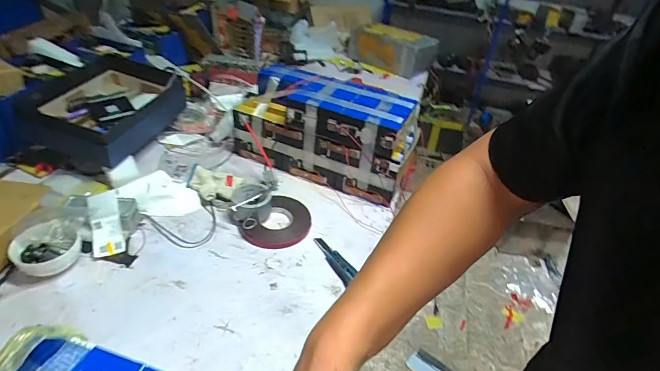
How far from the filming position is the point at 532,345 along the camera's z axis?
5.189ft

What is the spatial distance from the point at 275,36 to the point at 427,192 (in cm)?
199.0

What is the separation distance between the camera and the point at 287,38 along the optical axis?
2119mm

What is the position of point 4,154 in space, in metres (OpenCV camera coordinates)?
(-0.881, -0.084, 1.049)

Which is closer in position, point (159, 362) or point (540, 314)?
point (159, 362)

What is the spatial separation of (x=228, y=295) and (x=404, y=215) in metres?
0.523

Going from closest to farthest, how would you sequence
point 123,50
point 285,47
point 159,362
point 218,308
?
1. point 159,362
2. point 218,308
3. point 123,50
4. point 285,47

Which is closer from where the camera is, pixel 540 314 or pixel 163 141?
pixel 163 141

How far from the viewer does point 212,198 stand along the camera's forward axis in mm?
986

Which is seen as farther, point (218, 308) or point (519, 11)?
point (519, 11)

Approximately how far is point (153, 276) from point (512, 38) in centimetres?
255.4

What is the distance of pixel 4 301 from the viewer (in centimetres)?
73.6

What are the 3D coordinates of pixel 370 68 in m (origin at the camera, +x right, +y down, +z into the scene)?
(0.190, -0.557, 1.840)

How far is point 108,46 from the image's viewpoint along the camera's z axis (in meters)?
1.457

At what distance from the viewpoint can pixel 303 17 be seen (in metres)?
2.058

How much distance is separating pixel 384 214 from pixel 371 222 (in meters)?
0.049

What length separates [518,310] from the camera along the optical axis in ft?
5.530

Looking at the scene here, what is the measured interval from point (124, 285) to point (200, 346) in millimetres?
221

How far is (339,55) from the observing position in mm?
2015

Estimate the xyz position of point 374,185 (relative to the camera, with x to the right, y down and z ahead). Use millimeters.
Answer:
(116, -1, 1006)

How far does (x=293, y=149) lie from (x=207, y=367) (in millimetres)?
593

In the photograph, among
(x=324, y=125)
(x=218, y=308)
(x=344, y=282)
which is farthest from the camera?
(x=324, y=125)

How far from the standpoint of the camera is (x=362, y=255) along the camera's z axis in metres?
0.887
